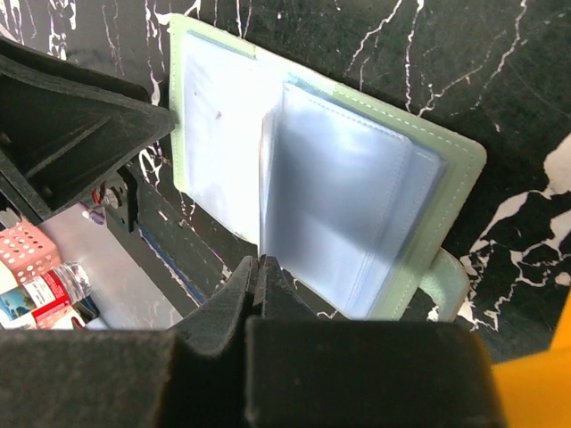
the point at x=533, y=118 distance from viewpoint (centimeters): 11
lens-to-point at x=227, y=38 distance (centimeters): 17
camera range to the point at x=56, y=124 (centimeters): 17
the point at x=435, y=202 z distance from camera (centimeters): 13
line length the point at x=56, y=124 to the point at x=478, y=199 (centimeters): 18
measured distance the point at x=227, y=38 to the point at x=435, y=202 (centimeters): 11
